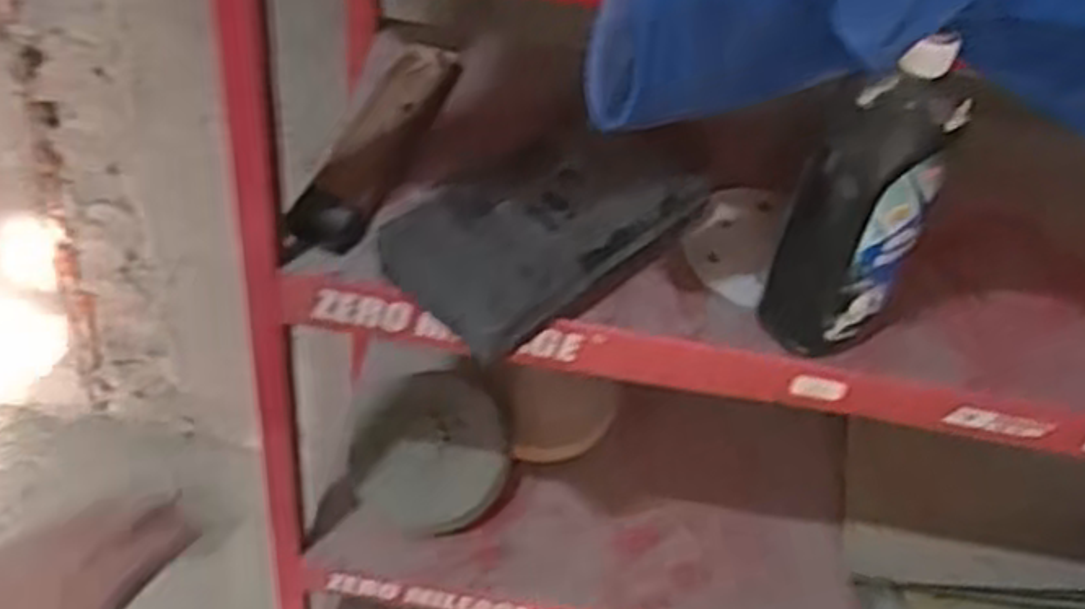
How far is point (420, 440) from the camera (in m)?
1.050
